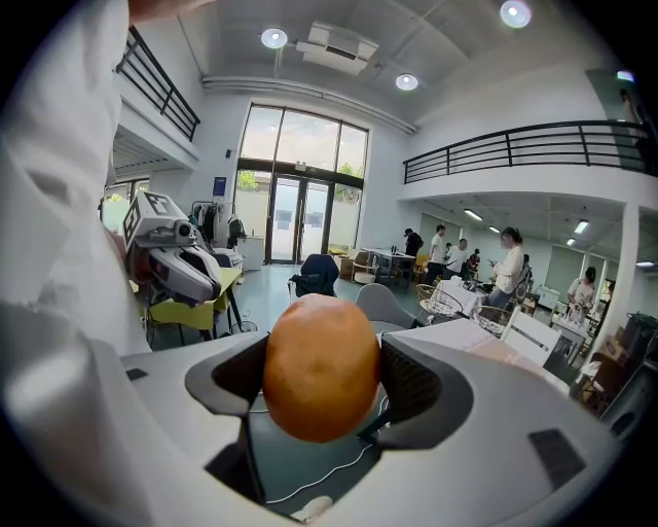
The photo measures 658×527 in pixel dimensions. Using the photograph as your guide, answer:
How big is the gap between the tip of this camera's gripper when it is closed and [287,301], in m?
2.423

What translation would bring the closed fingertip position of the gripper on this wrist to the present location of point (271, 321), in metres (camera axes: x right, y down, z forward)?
(-0.691, 0.701, 1.689)

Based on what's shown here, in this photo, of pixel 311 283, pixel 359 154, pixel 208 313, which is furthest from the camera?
pixel 359 154

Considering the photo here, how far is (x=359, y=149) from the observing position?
4108 mm

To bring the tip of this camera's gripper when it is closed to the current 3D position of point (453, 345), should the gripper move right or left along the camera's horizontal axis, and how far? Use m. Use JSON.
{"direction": "right", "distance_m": 0.533}

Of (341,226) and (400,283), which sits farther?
(341,226)

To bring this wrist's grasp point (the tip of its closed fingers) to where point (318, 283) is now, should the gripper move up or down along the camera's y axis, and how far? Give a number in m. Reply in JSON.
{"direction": "down", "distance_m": 0.181}

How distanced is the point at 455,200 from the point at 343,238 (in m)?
3.606

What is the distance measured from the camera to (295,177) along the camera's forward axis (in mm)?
3799

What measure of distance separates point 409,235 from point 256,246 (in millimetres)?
4004

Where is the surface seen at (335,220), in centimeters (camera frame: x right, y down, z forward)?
(21.9, -116.8, 441.2)

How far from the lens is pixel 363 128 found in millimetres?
3931

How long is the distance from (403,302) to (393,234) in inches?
102.07

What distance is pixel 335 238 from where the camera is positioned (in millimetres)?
4531

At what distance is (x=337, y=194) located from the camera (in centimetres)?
424.9

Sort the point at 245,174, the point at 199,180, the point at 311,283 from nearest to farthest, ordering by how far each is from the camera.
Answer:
1. the point at 311,283
2. the point at 199,180
3. the point at 245,174

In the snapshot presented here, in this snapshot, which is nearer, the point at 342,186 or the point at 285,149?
the point at 285,149

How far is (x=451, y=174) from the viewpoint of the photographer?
277.9cm

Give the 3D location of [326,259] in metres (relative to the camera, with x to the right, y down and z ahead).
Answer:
(-0.020, -0.013, 1.797)

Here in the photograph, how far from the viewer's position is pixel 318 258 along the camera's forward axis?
1.791 m

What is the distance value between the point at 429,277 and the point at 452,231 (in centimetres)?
408.0

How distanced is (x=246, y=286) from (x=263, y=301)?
0.646m

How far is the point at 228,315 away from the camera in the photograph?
1.238 metres

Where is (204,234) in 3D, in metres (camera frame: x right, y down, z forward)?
(-1.374, -0.298, 1.439)

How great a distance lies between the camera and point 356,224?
463.3cm

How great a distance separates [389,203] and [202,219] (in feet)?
16.362

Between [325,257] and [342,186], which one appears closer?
[325,257]
